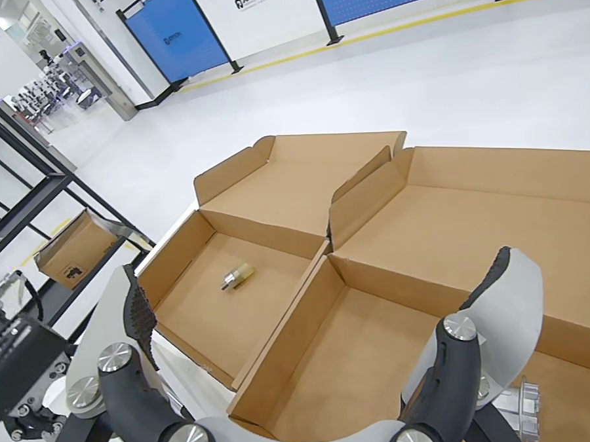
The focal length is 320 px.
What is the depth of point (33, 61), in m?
3.732
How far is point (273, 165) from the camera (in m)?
0.689
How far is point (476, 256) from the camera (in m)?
0.334
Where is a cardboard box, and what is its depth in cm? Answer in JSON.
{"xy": [77, 249], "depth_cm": 130.3}
